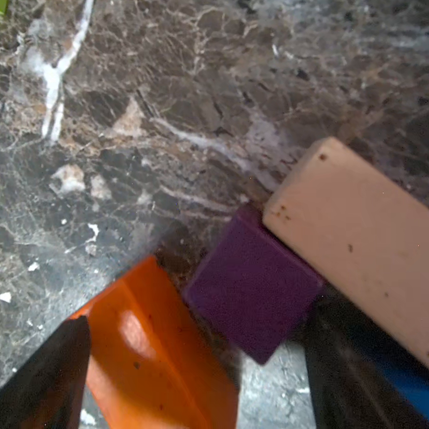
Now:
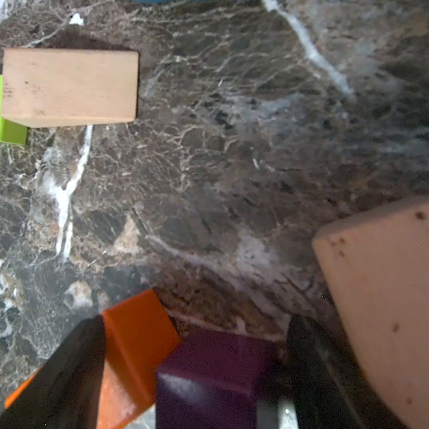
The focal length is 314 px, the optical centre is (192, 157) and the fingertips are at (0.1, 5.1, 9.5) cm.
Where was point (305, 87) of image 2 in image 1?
out of view
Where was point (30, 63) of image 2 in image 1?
out of view
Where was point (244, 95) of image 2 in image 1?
out of view
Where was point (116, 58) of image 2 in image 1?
out of view
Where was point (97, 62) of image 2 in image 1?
out of view
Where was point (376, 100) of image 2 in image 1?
out of view
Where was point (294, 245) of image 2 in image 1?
[303, 128]
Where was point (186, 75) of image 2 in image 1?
out of view
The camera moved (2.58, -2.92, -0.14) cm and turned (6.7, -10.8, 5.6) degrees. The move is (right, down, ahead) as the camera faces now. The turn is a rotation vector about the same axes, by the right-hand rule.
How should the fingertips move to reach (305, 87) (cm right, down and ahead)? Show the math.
Match in image 1: out of view, so can't triangulate
Depth ≈ 10.7 cm
Right of the camera ≈ 3.9 cm
Down from the camera ≈ -2.2 cm
From the fingertips = (right, down, depth) - fingertips = (3.9, -2.2, 10.7) - (0.1, 5.1, 9.5) = (3.8, -7.3, 1.2) cm
If I closed now, would that point be between the fingertips? no
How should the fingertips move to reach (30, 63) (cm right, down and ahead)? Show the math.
Match in image 1: out of view, so can't triangulate
Depth ≈ 13.6 cm
Right of the camera ≈ -7.0 cm
Down from the camera ≈ -3.8 cm
From the fingertips = (right, down, depth) - fingertips = (-7.0, -3.8, 13.6) - (0.1, 5.1, 9.5) = (-7.1, -8.9, 4.1) cm
If I closed now, would that point be between the fingertips? no
